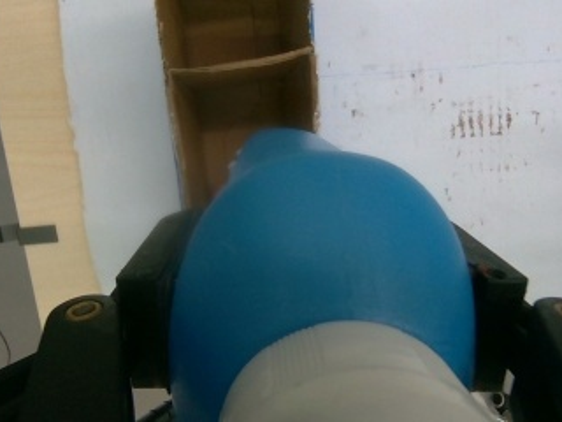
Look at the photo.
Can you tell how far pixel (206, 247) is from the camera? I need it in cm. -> 7.5
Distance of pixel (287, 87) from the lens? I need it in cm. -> 37.5
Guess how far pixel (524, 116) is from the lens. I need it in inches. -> 17.9
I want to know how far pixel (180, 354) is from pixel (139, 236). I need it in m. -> 0.400
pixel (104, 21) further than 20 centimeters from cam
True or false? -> True
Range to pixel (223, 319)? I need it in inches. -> 2.6
